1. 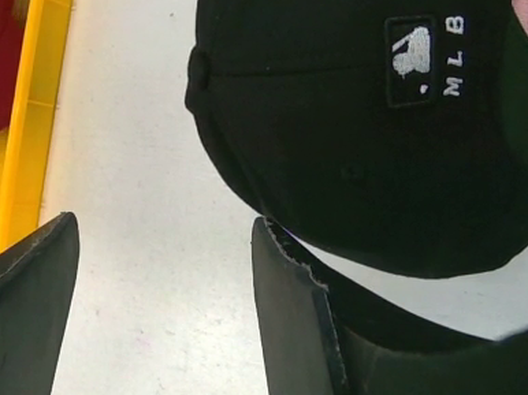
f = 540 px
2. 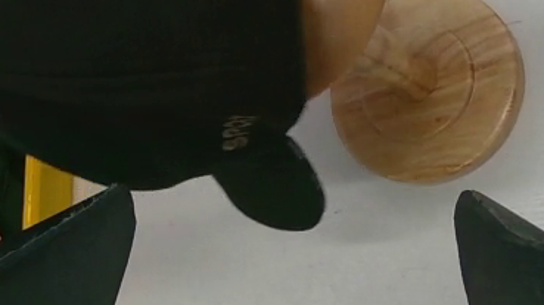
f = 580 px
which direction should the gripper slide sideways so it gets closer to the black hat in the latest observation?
Left
